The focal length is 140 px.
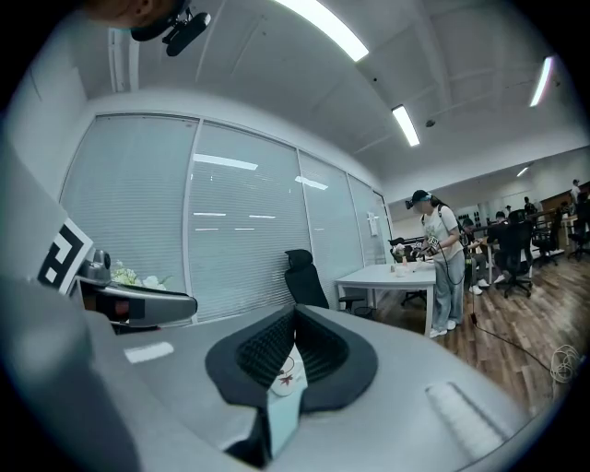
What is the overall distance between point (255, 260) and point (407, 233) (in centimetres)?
458.2

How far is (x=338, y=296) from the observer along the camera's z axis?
1.554m

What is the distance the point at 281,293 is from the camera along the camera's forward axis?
3.687ft

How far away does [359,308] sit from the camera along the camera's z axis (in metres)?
1.694

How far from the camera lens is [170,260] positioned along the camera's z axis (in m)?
0.703

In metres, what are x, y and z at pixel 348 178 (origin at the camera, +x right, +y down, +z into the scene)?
(0.965, -1.044, 2.265)

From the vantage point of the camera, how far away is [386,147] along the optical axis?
2978 mm

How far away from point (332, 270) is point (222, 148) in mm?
1651

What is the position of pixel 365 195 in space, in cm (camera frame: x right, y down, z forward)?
(143.5, -83.9, 257.4)

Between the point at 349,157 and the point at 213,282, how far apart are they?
10.074 ft

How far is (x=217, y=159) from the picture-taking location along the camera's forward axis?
0.975 metres

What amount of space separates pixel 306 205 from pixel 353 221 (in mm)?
971

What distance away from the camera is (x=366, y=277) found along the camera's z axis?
1431mm

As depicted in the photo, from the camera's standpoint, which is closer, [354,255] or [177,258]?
[177,258]

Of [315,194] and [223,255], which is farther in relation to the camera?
[315,194]

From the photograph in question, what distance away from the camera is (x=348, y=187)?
218.0 cm

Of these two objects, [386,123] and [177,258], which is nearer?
[177,258]

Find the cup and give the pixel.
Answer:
(285, 374)
